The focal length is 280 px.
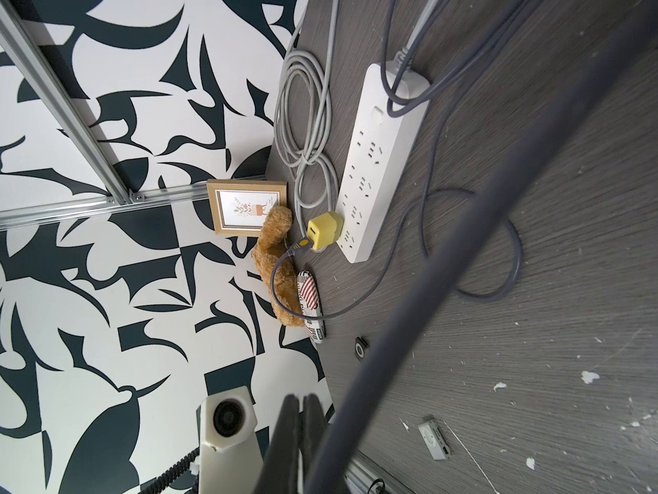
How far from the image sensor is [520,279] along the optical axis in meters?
0.23

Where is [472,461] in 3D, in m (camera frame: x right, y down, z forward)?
(0.155, 0.219, 0.318)

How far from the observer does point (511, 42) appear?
0.671 feet

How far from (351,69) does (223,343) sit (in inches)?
25.48

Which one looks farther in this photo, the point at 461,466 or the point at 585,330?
the point at 461,466

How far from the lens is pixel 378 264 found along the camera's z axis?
15.77 inches

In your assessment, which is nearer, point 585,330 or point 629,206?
point 629,206

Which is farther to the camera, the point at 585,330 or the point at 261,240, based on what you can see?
the point at 261,240

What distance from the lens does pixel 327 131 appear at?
1.412 feet

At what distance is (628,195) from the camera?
0.17 meters

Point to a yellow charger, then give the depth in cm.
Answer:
(325, 228), 38.2 cm

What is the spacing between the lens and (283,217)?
64.6cm

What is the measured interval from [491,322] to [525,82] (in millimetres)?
179

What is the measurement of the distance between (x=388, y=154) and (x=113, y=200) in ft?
2.43

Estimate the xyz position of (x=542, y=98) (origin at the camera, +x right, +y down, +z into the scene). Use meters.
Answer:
(0.138, -0.091, 0.196)

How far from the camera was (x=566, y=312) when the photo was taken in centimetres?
21.0

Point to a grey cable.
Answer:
(436, 260)

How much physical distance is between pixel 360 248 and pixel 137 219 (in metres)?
0.67

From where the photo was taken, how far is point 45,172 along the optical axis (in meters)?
0.54
